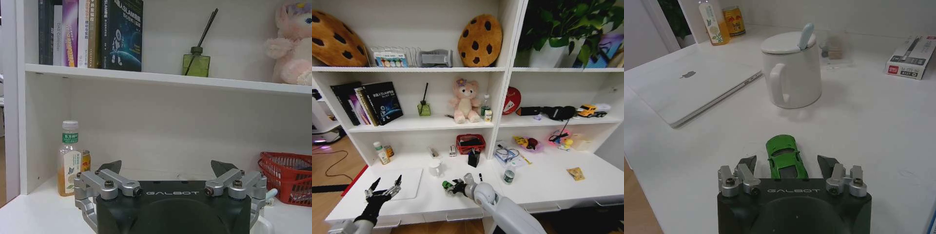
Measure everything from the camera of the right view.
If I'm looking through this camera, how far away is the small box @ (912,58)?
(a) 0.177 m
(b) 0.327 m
(b) 0.327 m
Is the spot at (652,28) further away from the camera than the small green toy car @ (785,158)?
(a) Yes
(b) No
(a) Yes
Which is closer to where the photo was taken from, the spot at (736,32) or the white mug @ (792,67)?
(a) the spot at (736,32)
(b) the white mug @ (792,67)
(b) the white mug @ (792,67)
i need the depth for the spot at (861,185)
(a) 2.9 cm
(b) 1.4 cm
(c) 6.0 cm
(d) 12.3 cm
(d) 12.3 cm
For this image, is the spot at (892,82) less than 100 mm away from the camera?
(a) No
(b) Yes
(a) No
